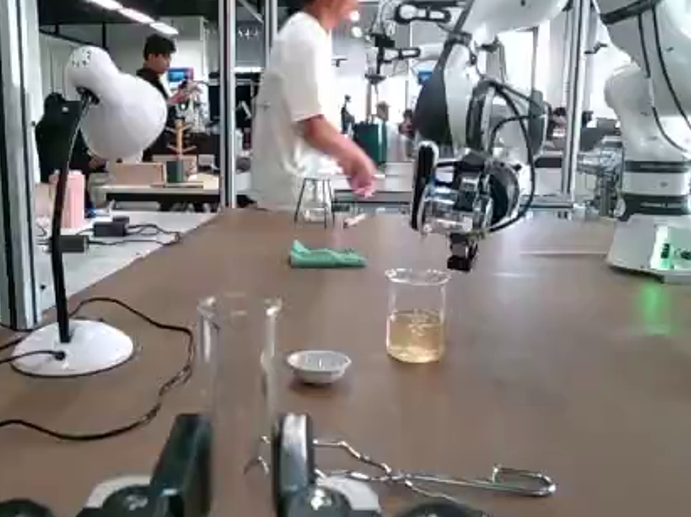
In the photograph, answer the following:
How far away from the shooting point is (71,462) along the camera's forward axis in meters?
0.52

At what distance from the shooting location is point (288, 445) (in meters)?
0.13

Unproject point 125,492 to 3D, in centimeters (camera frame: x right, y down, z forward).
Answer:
(-3.7, 4.0, 10.8)

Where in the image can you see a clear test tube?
(241, 363)

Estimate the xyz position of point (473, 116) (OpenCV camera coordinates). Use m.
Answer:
(0.160, -0.181, 0.840)

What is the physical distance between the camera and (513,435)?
23.82 inches

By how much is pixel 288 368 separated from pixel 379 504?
0.27 metres

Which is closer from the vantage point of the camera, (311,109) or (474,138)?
(474,138)

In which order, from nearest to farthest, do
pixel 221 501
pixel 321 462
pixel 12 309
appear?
pixel 221 501
pixel 321 462
pixel 12 309

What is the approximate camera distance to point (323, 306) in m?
0.99

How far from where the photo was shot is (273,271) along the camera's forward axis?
1.21 m

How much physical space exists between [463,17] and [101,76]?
488 mm

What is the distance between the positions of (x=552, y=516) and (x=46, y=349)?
20.85 inches

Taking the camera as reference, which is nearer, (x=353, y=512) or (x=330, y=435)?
(x=353, y=512)

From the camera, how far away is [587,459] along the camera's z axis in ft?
1.87

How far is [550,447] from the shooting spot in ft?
1.93

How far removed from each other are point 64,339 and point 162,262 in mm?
559

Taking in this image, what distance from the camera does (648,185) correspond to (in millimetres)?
1243
